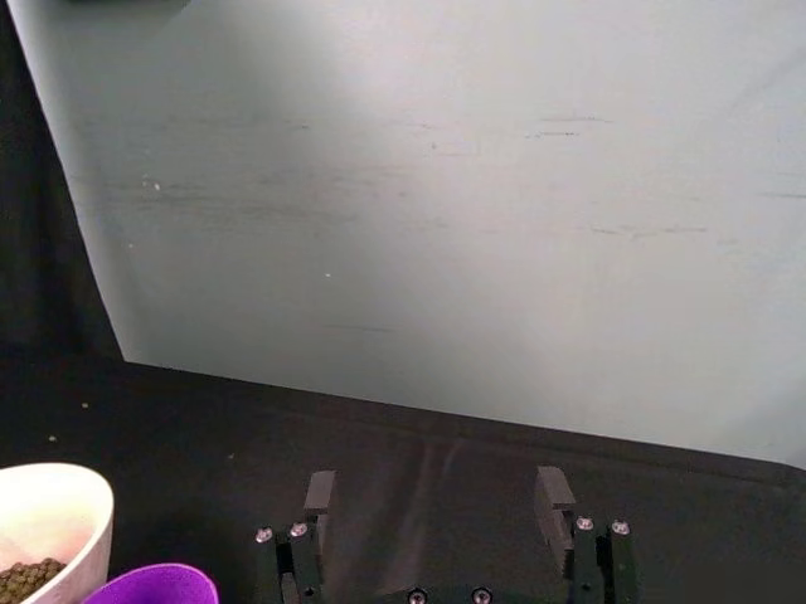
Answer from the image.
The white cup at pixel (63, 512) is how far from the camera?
12.1 inches
